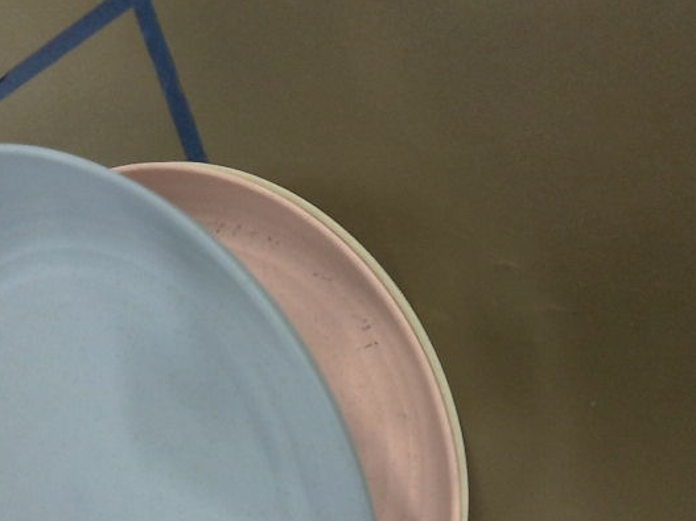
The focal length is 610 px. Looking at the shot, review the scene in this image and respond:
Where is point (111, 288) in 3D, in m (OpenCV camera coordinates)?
(-0.074, 0.009, 0.188)

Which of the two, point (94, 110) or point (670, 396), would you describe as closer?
point (670, 396)

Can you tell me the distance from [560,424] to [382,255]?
0.09 metres

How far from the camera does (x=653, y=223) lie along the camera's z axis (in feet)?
0.65

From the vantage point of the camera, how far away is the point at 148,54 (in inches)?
10.34

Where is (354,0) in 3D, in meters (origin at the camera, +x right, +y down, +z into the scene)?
(0.002, -0.096, 0.227)

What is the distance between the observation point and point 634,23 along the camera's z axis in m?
0.19

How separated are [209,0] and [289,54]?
4.4cm

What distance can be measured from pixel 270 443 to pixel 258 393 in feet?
0.05

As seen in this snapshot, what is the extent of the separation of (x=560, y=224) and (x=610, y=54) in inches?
2.20

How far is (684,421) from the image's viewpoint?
20.0 cm

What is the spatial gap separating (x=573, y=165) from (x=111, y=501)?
187 mm

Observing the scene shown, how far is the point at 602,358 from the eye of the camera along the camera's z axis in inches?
8.12

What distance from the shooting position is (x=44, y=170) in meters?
0.18

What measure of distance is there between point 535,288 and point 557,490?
7.1 centimetres

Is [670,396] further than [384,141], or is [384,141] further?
[384,141]

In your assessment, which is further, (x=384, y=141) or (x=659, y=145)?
(x=384, y=141)

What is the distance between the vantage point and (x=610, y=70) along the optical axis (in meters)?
0.20

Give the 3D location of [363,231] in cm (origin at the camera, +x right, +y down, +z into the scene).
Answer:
(0.6, -1.1, 23.1)

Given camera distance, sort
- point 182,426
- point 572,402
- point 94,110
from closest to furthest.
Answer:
1. point 182,426
2. point 572,402
3. point 94,110

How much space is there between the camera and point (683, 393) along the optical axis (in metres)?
0.20

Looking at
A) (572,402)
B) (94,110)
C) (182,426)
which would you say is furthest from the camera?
(94,110)

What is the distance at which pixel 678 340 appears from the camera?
0.20m
